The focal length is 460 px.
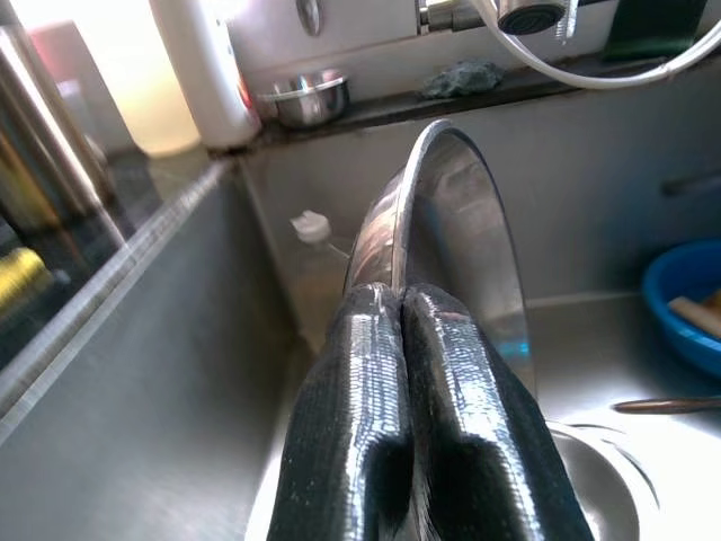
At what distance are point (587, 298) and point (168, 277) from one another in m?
0.407

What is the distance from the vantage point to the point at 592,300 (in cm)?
46.9

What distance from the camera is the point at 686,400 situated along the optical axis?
367 millimetres

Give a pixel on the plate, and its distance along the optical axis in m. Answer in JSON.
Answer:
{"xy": [450, 214], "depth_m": 0.214}

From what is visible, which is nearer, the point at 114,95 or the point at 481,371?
the point at 481,371

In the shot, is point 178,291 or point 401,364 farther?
point 178,291

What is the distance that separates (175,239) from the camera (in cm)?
29.5

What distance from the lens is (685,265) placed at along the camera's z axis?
0.422 metres

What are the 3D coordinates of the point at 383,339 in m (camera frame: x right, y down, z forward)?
(0.003, 0.011, 0.070)

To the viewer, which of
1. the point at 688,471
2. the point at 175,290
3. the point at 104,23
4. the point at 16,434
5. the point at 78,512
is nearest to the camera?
the point at 16,434

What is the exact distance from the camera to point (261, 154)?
40.4 centimetres

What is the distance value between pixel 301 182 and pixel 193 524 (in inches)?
11.09

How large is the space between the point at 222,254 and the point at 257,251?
0.061 meters

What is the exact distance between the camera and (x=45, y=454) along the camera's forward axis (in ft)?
0.598

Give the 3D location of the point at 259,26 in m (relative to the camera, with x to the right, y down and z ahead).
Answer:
(-0.098, -0.225, 0.416)

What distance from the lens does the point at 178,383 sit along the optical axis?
27.4 cm

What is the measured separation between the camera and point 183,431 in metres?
0.272

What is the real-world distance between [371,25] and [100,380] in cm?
36.1
